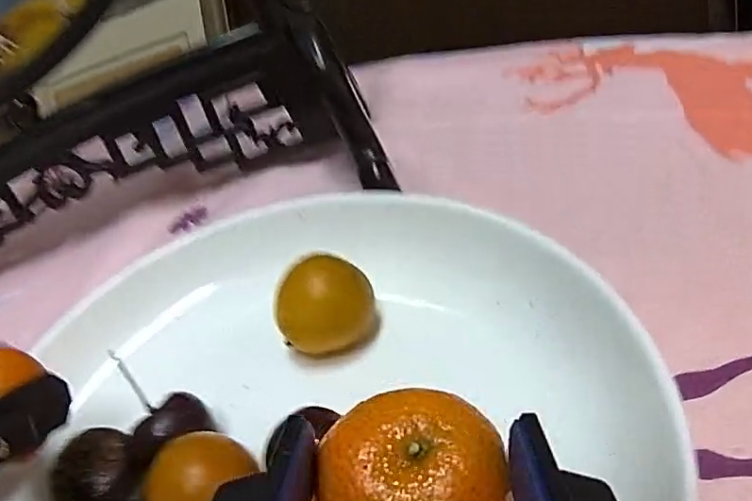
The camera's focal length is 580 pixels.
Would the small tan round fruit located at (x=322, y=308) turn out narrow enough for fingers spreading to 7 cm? yes
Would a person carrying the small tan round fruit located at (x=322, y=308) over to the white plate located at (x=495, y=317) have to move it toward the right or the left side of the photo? right
